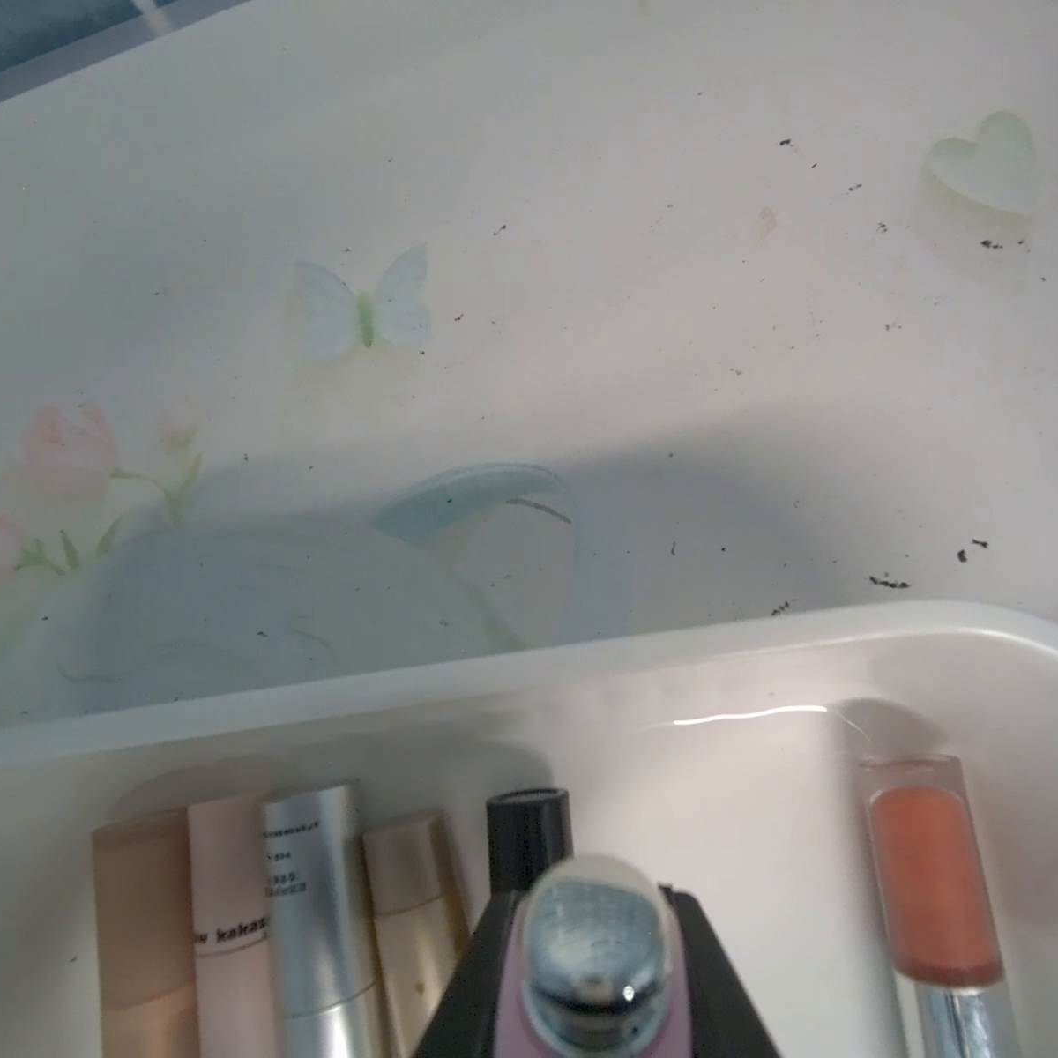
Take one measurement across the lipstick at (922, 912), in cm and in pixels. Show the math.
Physical size: about 2.3 cm
Opposite edges: (884, 920), (988, 900)
Size in pixels = sqrt((988 - 884)^2 + (920 - 900)^2) = 106 px
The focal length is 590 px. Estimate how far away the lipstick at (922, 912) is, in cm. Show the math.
Distance = focal length * physical size / size in pixels = 590 * 2.3 / 106 = 12.8 cm
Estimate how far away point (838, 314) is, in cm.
17.4
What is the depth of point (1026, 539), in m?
0.163
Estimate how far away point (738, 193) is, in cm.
18.2
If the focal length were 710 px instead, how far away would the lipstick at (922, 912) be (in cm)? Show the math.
Distance = focal length * physical size / size in pixels = 710 * 2.3 / 106 = 15.4 cm
